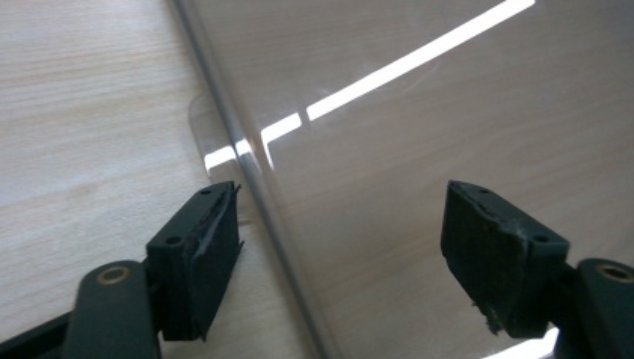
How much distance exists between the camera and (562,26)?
7.99 inches

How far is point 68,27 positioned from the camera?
118 mm

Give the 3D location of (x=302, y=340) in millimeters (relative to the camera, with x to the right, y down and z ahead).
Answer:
(-4, 45, 92)

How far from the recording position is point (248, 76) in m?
0.116

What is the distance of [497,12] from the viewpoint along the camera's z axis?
190 millimetres

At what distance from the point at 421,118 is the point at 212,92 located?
0.081 m

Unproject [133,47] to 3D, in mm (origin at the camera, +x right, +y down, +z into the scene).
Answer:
(-70, -50, 124)

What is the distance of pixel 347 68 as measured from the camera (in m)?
0.132

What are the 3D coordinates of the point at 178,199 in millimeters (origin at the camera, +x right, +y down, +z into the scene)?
(-47, 7, 111)

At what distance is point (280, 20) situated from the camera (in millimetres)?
135

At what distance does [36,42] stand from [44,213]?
2.41 inches

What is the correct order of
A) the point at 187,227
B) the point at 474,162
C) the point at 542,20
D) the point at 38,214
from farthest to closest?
the point at 542,20 → the point at 474,162 → the point at 38,214 → the point at 187,227

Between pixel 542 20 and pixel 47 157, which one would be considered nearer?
pixel 47 157

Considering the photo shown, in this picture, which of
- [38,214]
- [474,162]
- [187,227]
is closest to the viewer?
[187,227]

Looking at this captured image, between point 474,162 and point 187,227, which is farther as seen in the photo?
point 474,162

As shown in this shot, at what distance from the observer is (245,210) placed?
0.317 feet

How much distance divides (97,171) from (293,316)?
0.258ft

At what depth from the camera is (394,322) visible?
0.386 ft

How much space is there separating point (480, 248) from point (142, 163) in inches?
4.16

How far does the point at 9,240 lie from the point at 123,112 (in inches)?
2.00

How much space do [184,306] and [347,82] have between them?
9.8 cm

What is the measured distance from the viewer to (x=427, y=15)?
168 mm

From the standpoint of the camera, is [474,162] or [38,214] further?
[474,162]
